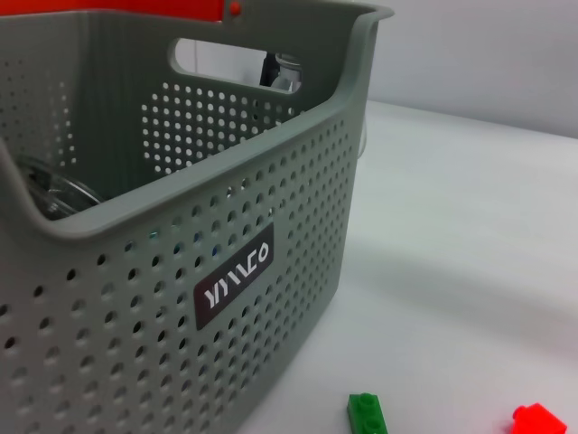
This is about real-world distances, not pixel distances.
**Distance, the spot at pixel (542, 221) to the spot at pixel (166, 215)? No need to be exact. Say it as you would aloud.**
Four hundred fifty-nine millimetres

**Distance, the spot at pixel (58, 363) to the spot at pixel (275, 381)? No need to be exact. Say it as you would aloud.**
One hundred seventy-seven millimetres

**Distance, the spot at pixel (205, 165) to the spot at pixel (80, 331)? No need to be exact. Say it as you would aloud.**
Sixty-four millimetres

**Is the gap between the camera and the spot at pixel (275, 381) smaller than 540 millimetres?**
Yes

